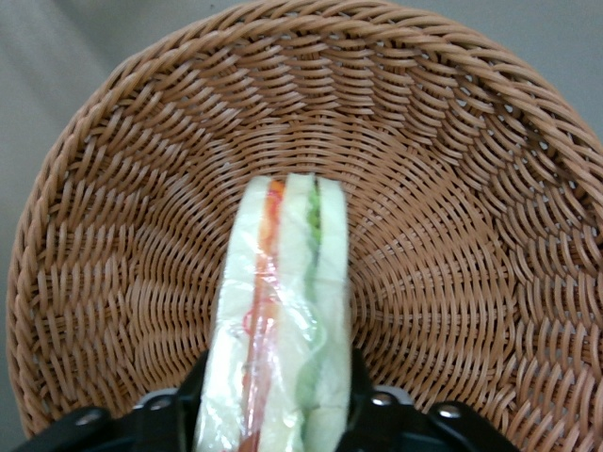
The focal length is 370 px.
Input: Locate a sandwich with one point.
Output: (287, 310)
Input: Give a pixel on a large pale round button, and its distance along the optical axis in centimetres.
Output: no large pale round button in view
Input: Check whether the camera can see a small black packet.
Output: no
